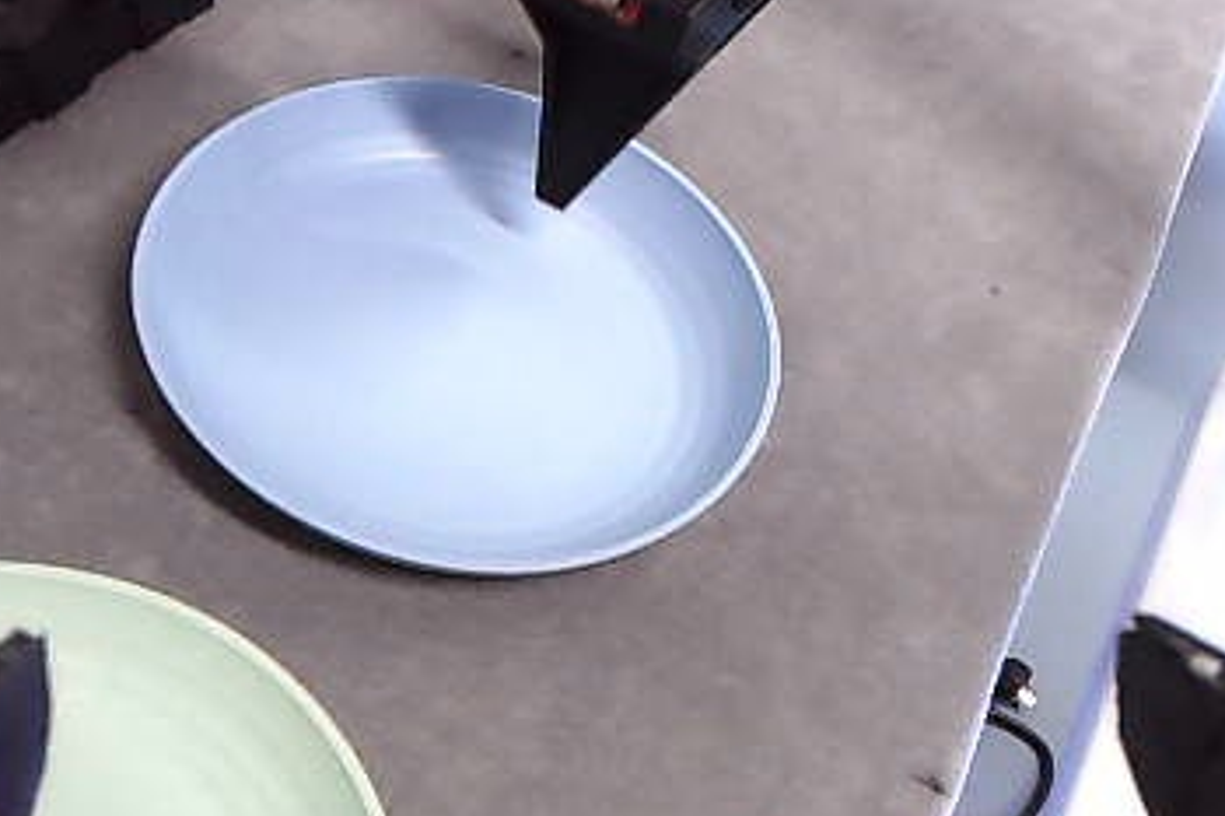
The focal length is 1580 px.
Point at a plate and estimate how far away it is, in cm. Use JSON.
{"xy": [470, 379], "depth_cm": 49.5}
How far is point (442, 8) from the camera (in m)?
0.61
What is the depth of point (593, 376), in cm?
50.8
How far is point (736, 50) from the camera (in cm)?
63.9
